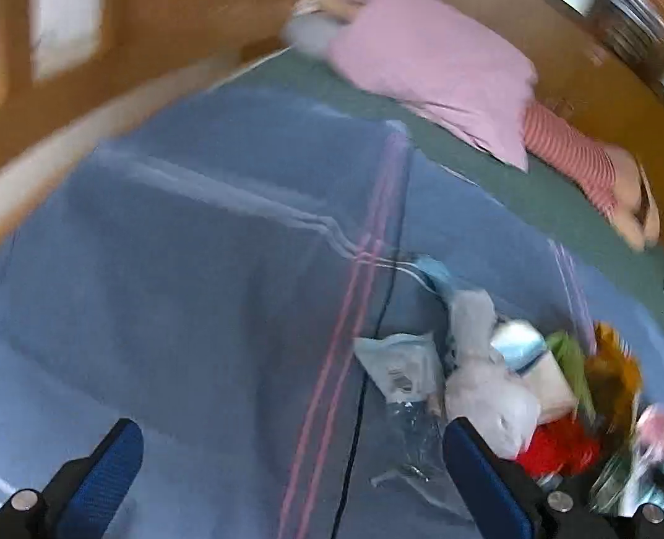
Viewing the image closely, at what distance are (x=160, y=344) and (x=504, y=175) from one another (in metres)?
0.735

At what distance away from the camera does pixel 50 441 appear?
16.4 cm

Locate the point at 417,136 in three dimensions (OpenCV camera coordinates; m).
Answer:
(0.161, -0.249, 0.667)

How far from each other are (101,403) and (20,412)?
0.058 meters

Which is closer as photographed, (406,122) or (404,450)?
(404,450)

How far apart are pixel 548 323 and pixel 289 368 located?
35.8 centimetres

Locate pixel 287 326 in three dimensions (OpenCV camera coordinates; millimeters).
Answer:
(-34, 43, 285)

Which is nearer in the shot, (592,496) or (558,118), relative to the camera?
(592,496)

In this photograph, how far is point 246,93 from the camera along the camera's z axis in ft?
1.809

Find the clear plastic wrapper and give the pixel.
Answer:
(409, 445)

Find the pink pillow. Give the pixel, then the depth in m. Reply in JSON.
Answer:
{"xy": [431, 62], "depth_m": 0.719}

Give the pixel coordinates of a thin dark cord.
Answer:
[359, 415]

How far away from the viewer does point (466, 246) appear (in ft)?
1.538

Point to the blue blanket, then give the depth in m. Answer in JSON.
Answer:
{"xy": [184, 303], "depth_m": 0.265}

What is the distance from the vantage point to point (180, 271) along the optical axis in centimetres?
28.4

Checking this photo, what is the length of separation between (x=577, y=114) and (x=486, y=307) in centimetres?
127.6

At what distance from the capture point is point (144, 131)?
402mm

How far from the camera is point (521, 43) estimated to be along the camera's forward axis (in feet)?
3.347

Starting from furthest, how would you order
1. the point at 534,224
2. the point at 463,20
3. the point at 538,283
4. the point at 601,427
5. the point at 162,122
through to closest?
the point at 463,20, the point at 534,224, the point at 538,283, the point at 162,122, the point at 601,427

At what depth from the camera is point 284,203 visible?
383 mm

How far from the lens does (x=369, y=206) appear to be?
435 millimetres
